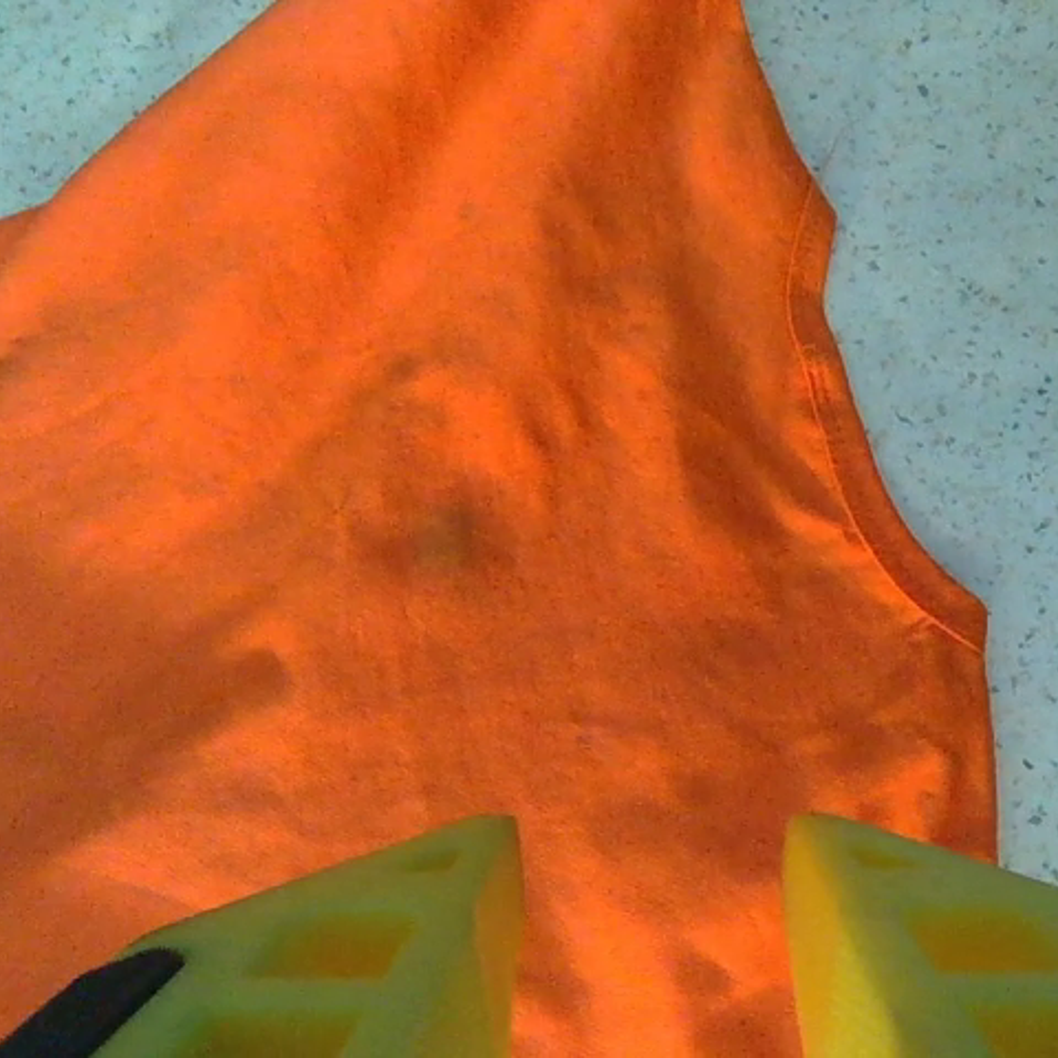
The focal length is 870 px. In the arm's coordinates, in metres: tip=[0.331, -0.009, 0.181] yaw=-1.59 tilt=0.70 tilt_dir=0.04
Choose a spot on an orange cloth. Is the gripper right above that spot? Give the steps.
Orange cloth: at (402, 472)
Where the gripper would land: (677, 787)
Error right in the picture ≈ -0.087 m
Error up in the picture ≈ 0.098 m
Picture right, in the arm's axes = (cos(yaw), sin(yaw)) = (cos(-1.59), sin(-1.59)) = (-0.019, -1.000)
Picture up, in the arm's axes = (-sin(yaw), cos(yaw)) = (1.000, -0.019)
Move = error right · picture right + error up · picture up = -0.087 · (-0.019, -1.000) + 0.098 · (1.000, -0.019) = (0.100, 0.085) m
New position = tip + move = (0.331, -0.009) + (0.100, 0.085) = (0.431, 0.076) m
Length of the move = √(0.100² + 0.085²) = 0.131 m
Lined up (within 0.02 m)? 0.131 ≥ 0.02, so no
